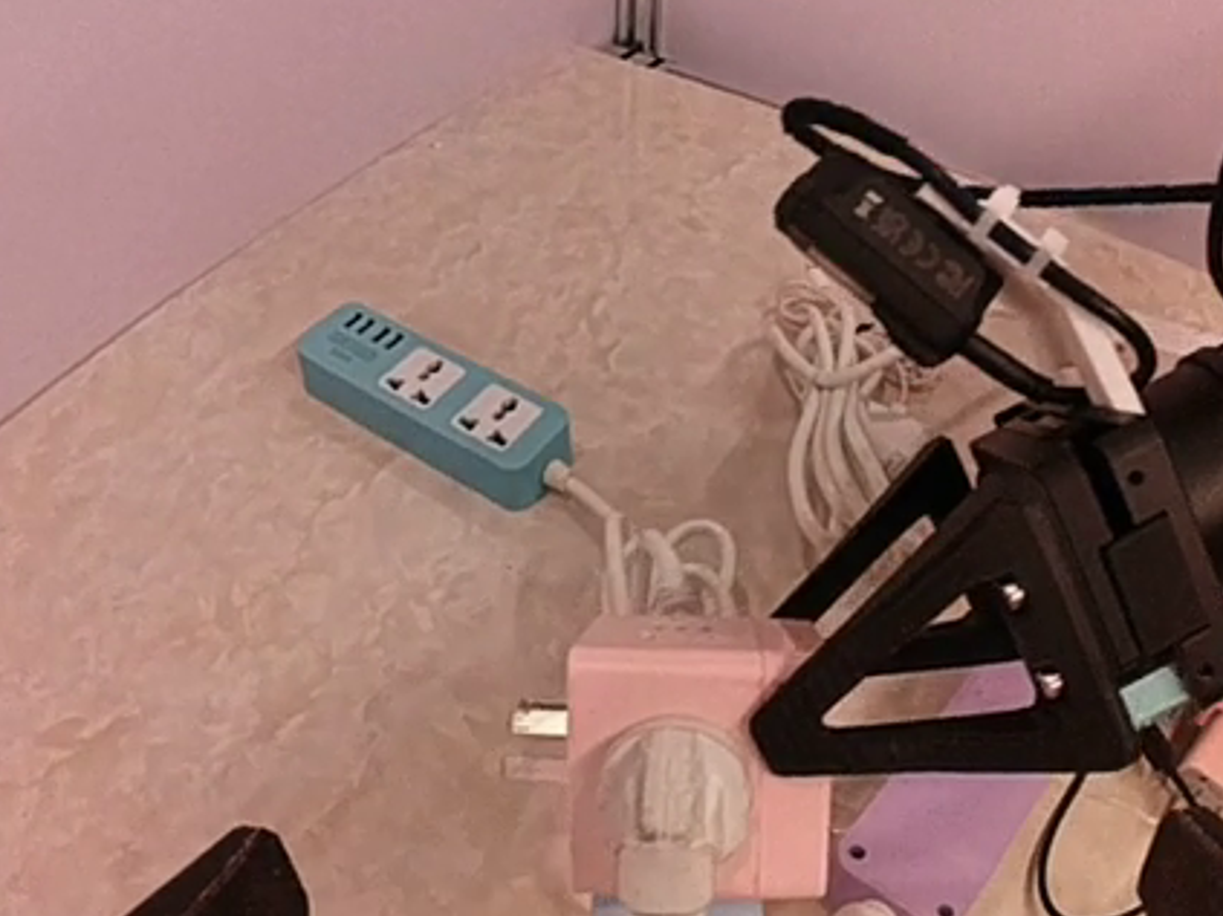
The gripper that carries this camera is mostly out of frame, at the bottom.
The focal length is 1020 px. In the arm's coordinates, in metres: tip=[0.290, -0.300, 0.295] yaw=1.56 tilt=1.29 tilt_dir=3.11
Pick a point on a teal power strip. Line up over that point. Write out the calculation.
Teal power strip: pixel (455, 414)
Going straight down, the gripper lands: below the image
Offset right in the image ~ -0.106 m
Offset up in the image ~ 0.317 m
Image right, in the arm's axes = (cos(yaw), sin(yaw)) = (cos(1.56), sin(1.56)) = (0.011, 1.000)
Image up, in the arm's axes = (-sin(yaw), cos(yaw)) = (-1.000, 0.011)
Move = offset right * image right + offset up * image up = -0.106 * (0.011, 1.000) + 0.317 * (-1.000, 0.011) = (-0.318, -0.103) m
Goal = tip + move = (0.290, -0.300) + (-0.318, -0.103) = (-0.028, -0.403) m
Length of the move = sqrt((-0.318)**2 + (-0.103)**2) = 0.334 m
Lined up before moving (within 0.02 m)? 0.334 >= 0.02, so no
